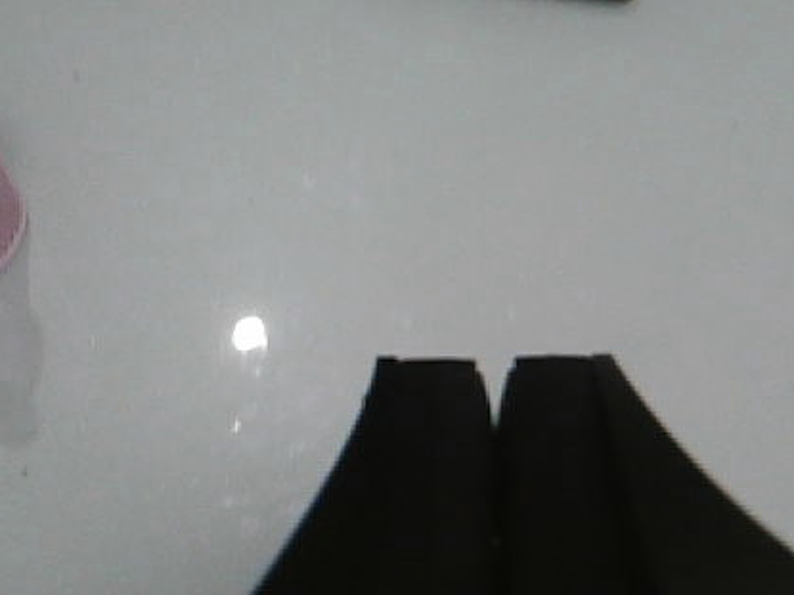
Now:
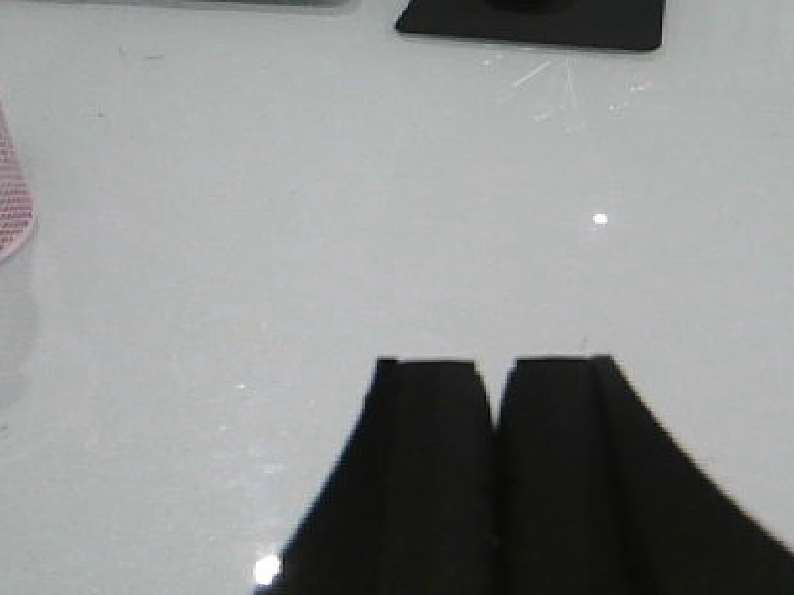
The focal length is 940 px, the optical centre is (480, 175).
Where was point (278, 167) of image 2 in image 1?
[257, 150]
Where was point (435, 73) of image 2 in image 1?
[411, 22]
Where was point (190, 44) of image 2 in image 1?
out of view
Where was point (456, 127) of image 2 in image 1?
[432, 100]
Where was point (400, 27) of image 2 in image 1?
out of view
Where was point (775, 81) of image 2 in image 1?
[749, 44]
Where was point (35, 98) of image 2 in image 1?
[4, 47]
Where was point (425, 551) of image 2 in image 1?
on the gripper
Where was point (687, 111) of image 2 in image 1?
[660, 85]
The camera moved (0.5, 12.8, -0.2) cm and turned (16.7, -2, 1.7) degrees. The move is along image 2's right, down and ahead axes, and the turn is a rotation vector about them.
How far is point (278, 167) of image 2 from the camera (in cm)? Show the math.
Same point in image 1: (257, 150)
Lens distortion: small
Corrected for the turn = (257, 150) rotated by (-16.7, 2, -1.7) degrees = (288, 436)
Parallax in y = 436 - 167 = 269 px
Pixels from centre = 436 - 175 = 261 px
Depth = (focal length × move down - pixels from centre × move ahead) / parallax = (940 × 12.8 - 261 × (-0.2)) / 269 = (12032 - (-52.2)) / 269 = 12084.2 / 269 = 44.9 cm
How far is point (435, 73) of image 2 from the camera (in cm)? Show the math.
Same point in image 1: (411, 22)
Lens distortion: small
Corrected for the turn = (411, 22) rotated by (-16.7, 2, -1.7) degrees = (444, 300)
Parallax in y = 300 - 73 = 227 px
Pixels from centre = 300 - 175 = 125 px
Depth = (focal length × move down - pixels from centre × move ahead) / parallax = (940 × 12.8 - 125 × (-0.2)) / 227 = (12032 - (-25)) / 227 = 12057 / 227 = 53.1 cm
